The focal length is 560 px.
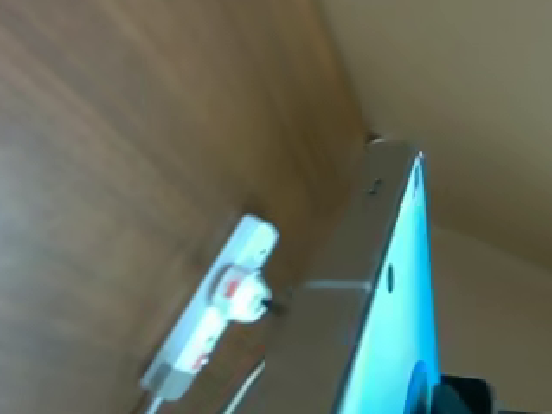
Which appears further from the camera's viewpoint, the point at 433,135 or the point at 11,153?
the point at 433,135

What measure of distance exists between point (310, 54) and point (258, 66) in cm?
8.8

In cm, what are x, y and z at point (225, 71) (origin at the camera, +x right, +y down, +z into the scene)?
(-4.2, -11.8, 50.8)

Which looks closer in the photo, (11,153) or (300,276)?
(11,153)

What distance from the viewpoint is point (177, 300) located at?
0.578m

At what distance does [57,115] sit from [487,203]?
1.973 feet

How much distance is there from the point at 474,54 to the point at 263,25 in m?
0.200

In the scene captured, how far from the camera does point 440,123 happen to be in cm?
66.7

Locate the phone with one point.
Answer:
[379,317]

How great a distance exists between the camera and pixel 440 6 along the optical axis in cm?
48.1

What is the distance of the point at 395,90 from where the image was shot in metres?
0.659

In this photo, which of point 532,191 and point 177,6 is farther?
point 532,191

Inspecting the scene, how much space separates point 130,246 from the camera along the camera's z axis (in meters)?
0.495

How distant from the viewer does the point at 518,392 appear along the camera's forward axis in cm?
82.2

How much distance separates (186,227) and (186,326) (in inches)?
4.32

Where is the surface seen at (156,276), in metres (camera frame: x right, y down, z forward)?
(-0.106, 0.063, 0.537)

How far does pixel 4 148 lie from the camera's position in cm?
37.4

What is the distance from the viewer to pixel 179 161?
504mm
